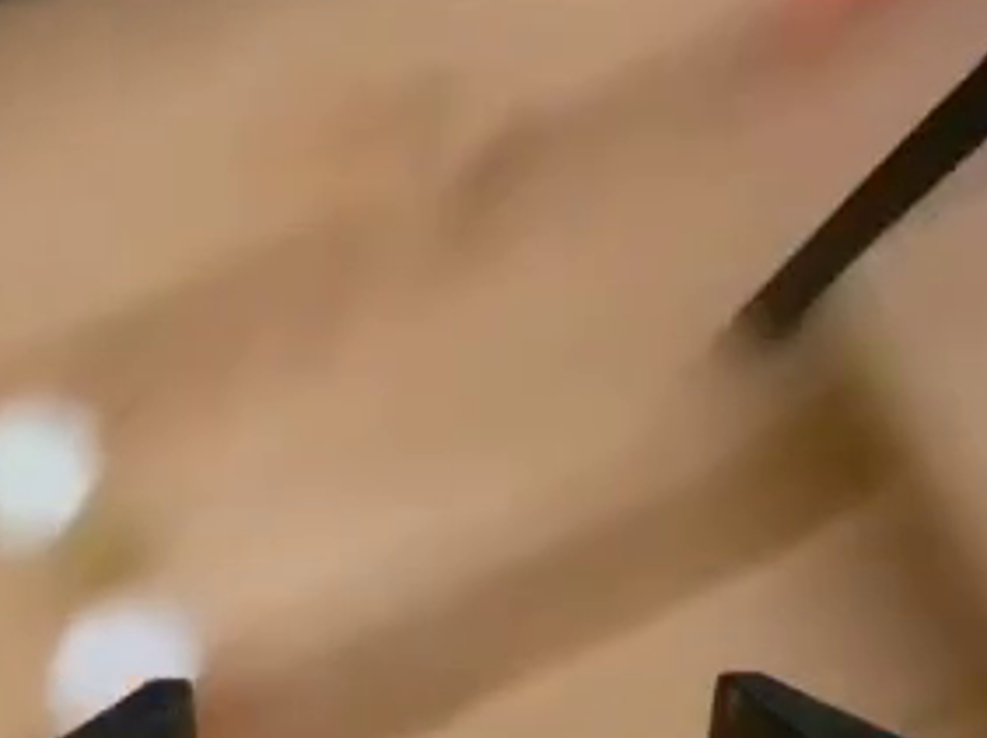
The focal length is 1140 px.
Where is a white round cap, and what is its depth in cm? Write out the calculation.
Position in the image: (134, 638)
Endpoints: (51, 679), (190, 622)
Apparent size = sqrt((190 - 51)^2 + (679 - 622)^2) = 150 px
Real size ≈ 3.5 cm
Distance from the camera = focal length * real size / apparent size = 1140 * 3.5 / 150 = 26.6 cm
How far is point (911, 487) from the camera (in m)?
0.28
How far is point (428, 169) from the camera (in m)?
0.28
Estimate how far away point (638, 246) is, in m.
0.28
